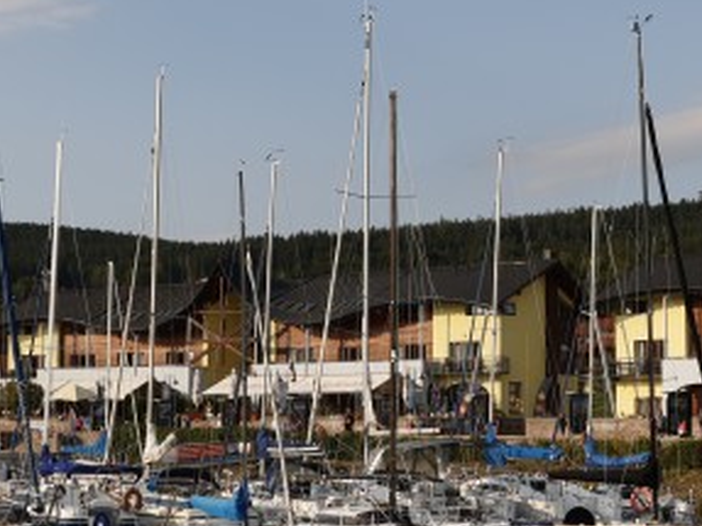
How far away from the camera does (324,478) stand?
48003mm

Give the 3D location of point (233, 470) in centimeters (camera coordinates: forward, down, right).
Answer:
(5599, 717, -405)

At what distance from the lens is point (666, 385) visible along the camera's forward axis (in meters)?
77.0

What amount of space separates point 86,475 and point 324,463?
292 inches

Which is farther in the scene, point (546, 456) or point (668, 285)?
point (668, 285)

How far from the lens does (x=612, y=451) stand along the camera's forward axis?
64.9 meters

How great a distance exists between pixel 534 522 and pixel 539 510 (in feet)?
3.16

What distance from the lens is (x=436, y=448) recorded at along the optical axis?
52742 mm

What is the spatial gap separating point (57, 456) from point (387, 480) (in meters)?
12.1

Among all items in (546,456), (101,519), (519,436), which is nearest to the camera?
(101,519)

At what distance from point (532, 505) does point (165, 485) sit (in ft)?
38.6

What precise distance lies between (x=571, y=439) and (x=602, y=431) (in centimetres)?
184

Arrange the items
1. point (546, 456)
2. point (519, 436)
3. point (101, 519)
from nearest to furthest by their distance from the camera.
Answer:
point (101, 519) < point (546, 456) < point (519, 436)

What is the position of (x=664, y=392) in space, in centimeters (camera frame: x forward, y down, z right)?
(7729, 615, 1484)

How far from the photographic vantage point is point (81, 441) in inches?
2907

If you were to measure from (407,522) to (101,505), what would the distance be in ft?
27.3

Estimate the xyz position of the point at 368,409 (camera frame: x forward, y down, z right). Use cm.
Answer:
(4796, 433, 50)

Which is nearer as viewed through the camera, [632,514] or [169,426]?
[632,514]

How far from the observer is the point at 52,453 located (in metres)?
50.7

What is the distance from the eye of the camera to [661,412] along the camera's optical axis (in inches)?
3013

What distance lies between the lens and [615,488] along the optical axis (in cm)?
4853

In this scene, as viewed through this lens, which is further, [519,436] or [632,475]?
[519,436]

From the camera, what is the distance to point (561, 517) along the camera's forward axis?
1827 inches
